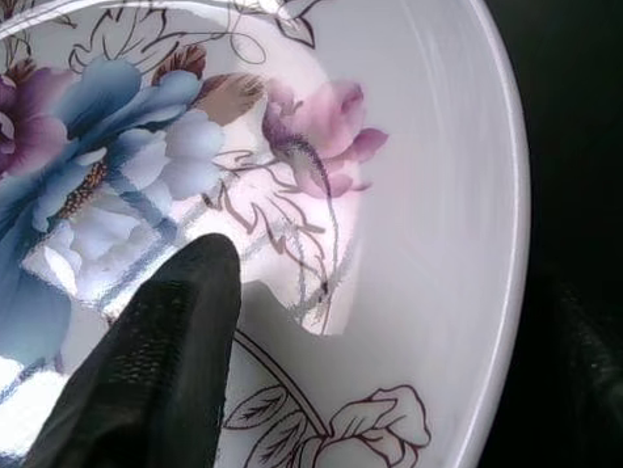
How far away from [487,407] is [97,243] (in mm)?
95

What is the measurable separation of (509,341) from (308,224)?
50 mm

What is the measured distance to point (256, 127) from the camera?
0.406 feet

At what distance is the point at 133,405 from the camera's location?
0.203 ft

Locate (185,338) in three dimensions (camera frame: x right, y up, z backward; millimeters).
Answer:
(-17, -14, -71)

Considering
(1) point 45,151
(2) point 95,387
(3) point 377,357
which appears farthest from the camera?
(1) point 45,151

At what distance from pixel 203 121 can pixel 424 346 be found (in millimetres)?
77

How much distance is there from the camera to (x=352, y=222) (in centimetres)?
10.9

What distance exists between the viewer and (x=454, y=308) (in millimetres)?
86

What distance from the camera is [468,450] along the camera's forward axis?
69 mm

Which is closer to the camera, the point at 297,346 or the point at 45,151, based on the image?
the point at 297,346

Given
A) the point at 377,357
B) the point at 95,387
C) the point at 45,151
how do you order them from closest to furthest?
the point at 95,387 → the point at 377,357 → the point at 45,151

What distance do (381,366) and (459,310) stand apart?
0.02m

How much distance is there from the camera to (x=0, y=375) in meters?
0.12

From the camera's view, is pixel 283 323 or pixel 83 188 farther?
pixel 83 188

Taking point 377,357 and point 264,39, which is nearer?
point 377,357

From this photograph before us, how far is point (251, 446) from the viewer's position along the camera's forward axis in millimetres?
101

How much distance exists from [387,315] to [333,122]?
0.144ft

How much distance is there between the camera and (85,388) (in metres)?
0.06

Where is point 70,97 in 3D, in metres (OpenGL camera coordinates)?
(-0.066, 0.037, -0.142)

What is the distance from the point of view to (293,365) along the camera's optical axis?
10.4 cm

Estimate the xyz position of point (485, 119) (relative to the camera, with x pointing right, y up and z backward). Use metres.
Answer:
(0.028, 0.019, -0.085)

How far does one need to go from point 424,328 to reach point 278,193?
45mm
